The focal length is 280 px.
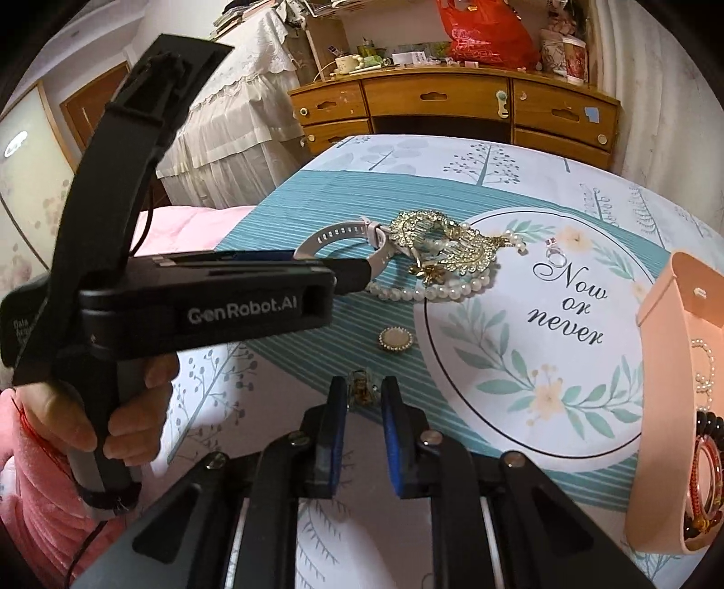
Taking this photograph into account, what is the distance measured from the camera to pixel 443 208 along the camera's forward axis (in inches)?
8.63

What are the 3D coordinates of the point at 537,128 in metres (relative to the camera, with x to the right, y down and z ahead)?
(0.518, -0.546, 0.564)

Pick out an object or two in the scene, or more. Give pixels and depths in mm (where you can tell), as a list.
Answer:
- round cream brooch (396, 339): 152 mm
- small gold trinket (362, 390): 134 mm
- peach box (669, 362)
- gold leaf-shaped comb (470, 255): 172 mm
- pearl strand (430, 292)
- watch strap (326, 236): 202 mm

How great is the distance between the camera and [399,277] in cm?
18.3

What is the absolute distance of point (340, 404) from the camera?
98mm

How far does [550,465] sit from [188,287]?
15.8 cm

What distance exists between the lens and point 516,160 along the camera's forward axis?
0.835 feet

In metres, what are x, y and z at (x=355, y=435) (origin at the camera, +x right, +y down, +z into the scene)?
(-0.004, 0.061, 0.128)

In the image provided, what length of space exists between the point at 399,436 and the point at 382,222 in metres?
0.18

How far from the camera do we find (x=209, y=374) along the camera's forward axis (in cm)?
17.2

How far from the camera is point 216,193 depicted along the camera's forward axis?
1.38m

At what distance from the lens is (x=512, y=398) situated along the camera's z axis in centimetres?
11.9

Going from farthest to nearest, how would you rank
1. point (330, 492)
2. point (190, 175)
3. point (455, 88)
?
point (190, 175), point (455, 88), point (330, 492)

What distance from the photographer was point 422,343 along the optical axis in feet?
0.49

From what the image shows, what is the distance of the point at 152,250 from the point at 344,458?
849 millimetres

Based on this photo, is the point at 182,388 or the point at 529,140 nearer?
the point at 182,388

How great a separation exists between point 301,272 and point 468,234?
0.14 m

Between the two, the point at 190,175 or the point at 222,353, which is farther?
the point at 190,175
